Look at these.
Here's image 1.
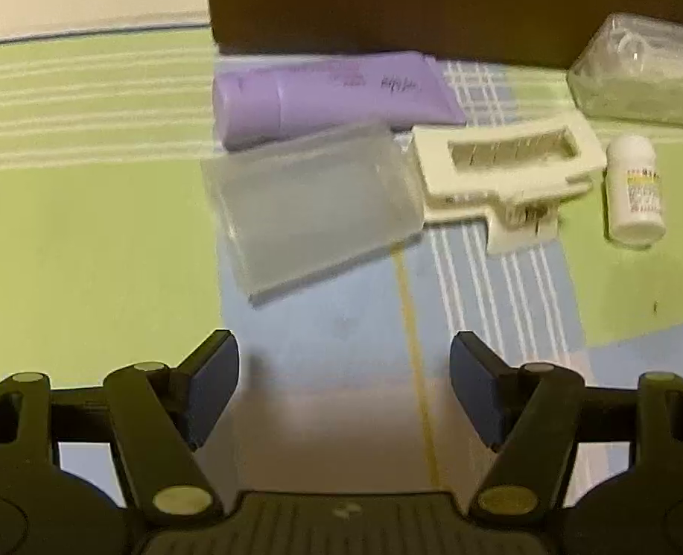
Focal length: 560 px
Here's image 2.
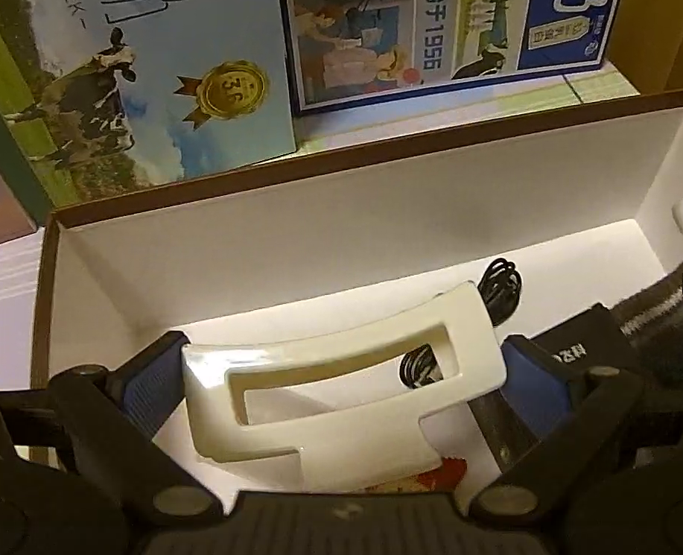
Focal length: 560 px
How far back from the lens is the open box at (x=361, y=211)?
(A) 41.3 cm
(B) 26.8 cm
B

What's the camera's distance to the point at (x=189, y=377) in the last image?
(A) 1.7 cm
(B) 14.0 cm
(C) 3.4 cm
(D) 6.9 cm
B

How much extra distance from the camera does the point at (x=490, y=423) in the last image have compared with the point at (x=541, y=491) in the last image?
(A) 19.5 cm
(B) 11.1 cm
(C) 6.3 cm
A

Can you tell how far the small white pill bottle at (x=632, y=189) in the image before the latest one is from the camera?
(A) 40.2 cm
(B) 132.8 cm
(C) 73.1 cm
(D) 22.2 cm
D

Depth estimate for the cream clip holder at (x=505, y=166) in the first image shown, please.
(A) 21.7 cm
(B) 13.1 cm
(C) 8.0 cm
A

